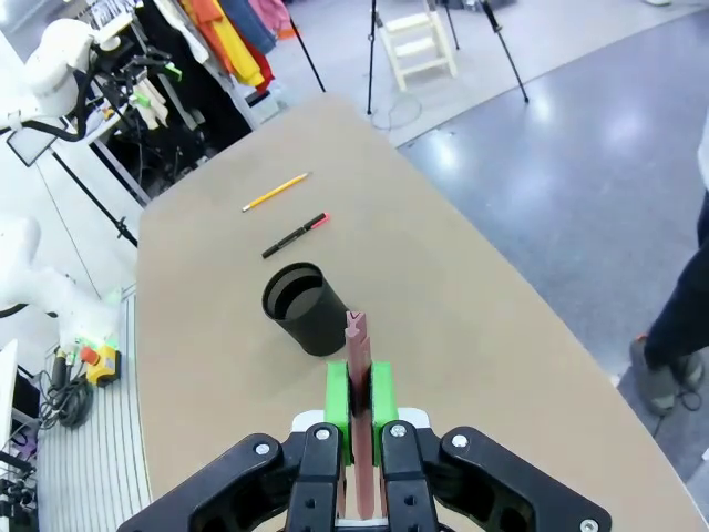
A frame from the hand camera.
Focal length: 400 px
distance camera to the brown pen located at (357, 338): 135mm
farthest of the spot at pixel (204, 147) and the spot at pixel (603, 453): the spot at pixel (204, 147)
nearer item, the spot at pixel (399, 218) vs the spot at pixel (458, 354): the spot at pixel (458, 354)
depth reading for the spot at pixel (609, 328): 1259mm
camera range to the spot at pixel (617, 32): 2312mm
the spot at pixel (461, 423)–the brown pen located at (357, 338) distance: 326mm
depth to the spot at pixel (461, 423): 407mm
